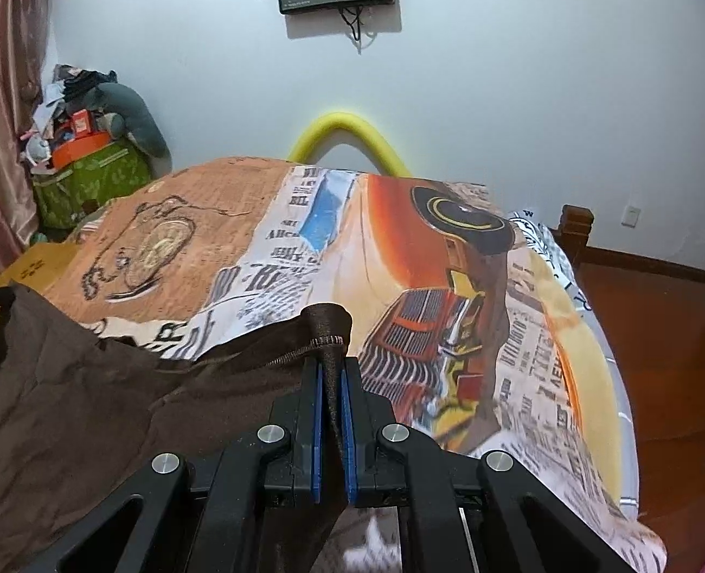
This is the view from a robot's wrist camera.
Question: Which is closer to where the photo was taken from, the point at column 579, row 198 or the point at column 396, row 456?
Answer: The point at column 396, row 456.

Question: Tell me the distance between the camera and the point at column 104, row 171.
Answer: Roughly 1.117m.

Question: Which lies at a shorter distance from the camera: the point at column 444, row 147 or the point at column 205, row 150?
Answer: The point at column 444, row 147.

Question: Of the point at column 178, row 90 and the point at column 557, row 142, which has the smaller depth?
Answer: The point at column 557, row 142.

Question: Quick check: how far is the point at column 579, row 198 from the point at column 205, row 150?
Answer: Roughly 1.637m.

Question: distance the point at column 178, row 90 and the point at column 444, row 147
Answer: Roughly 1.170m.

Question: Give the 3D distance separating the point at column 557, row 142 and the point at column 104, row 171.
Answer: Roughly 1.874m.

